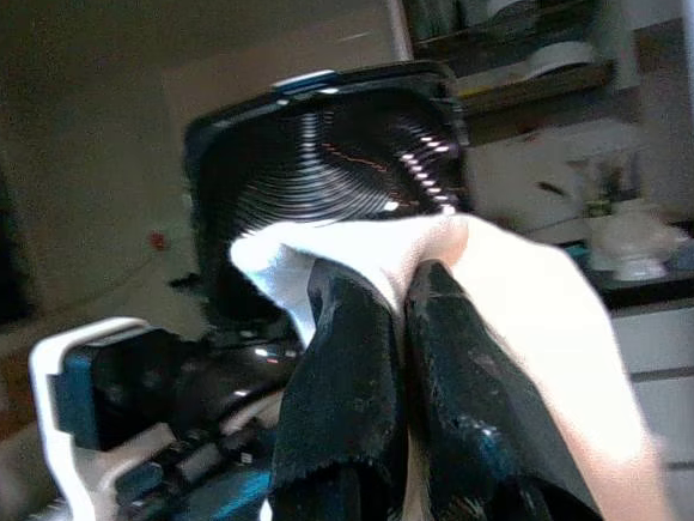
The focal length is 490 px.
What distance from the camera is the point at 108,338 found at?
0.180m

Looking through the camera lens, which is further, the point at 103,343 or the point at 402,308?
the point at 103,343

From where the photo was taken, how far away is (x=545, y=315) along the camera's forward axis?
11.1 cm

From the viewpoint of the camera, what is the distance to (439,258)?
4.17 inches

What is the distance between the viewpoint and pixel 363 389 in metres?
0.061

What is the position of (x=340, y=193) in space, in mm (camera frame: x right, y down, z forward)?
(-10, -106, 761)

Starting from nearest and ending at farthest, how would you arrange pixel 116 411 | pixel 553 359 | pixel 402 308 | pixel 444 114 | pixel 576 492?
pixel 576 492
pixel 402 308
pixel 553 359
pixel 116 411
pixel 444 114

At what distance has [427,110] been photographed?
0.744 metres

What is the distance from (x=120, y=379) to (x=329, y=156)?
62.8cm

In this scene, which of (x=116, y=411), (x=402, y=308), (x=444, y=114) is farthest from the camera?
(x=444, y=114)

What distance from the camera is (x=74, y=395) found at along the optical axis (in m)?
0.164

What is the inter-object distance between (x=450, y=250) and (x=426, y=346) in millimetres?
46

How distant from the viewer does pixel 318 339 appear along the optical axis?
0.229 ft

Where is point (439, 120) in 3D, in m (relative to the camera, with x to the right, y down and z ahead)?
(0.143, -0.217, 0.744)

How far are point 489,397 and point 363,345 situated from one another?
0.018 metres

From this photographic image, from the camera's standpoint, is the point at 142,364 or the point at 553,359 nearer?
the point at 553,359

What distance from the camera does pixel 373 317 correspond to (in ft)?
0.235

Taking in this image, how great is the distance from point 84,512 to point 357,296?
0.153m

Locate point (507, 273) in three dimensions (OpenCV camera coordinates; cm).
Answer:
(3.8, 0.3, 11.5)

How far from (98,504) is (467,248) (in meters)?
0.154

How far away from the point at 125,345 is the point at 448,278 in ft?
0.459

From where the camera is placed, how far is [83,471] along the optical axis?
0.543 feet

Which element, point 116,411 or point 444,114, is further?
point 444,114
